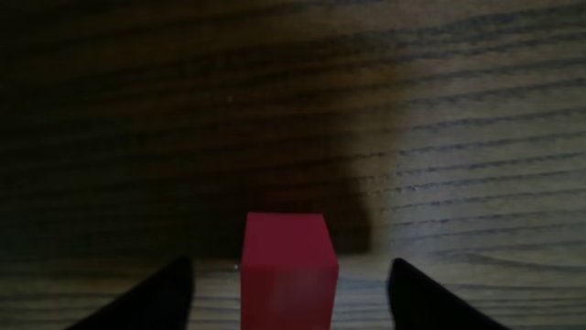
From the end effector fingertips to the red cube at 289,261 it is 2cm.
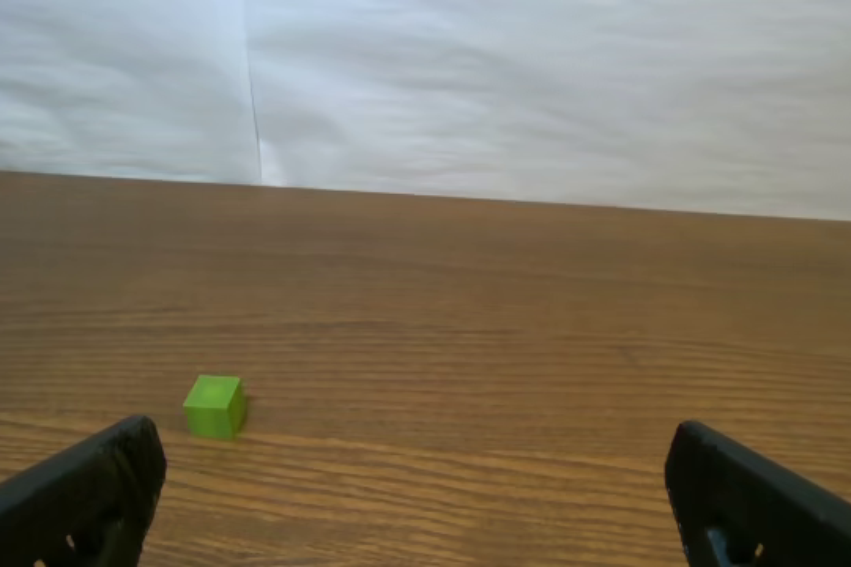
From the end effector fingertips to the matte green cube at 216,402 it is 24cm.
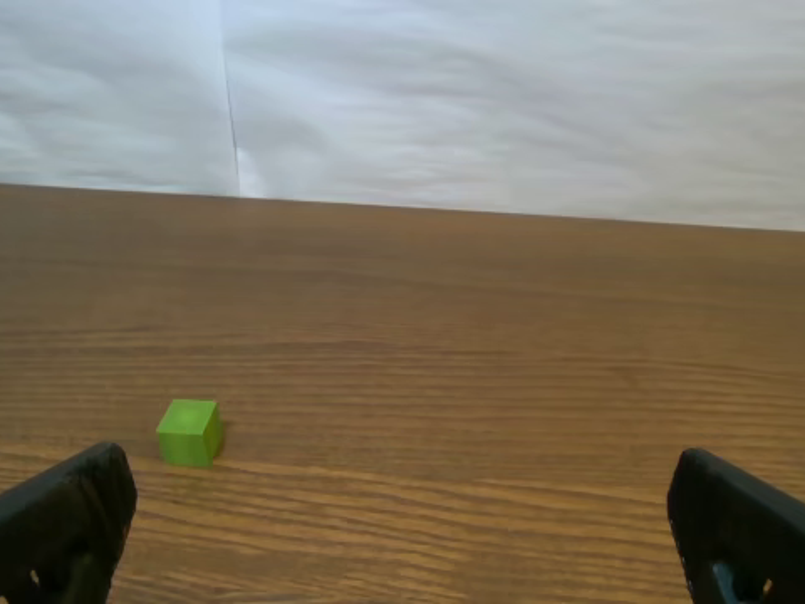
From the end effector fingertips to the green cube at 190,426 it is 24cm.
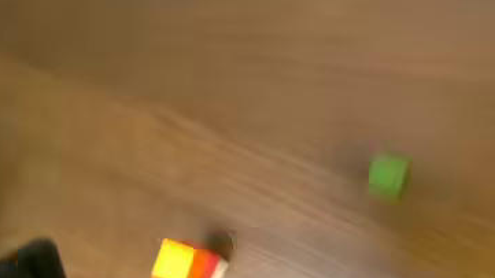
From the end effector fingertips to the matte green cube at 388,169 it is 28cm.
